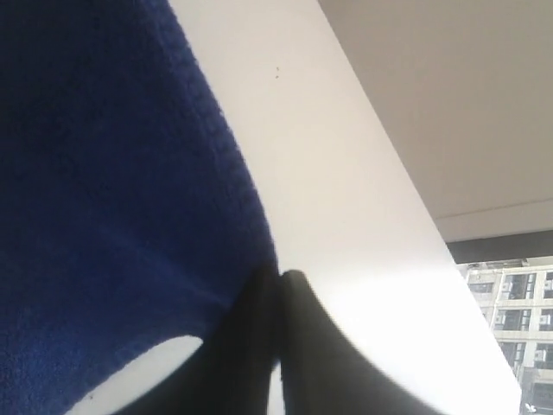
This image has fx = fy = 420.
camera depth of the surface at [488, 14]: 0.54 metres
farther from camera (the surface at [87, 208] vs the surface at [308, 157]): the surface at [308, 157]
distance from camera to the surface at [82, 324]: 0.14 metres
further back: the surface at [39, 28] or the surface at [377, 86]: the surface at [377, 86]
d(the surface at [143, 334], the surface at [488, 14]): 0.57 metres
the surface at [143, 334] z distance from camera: 0.15 metres
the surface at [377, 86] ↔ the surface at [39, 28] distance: 0.61 metres
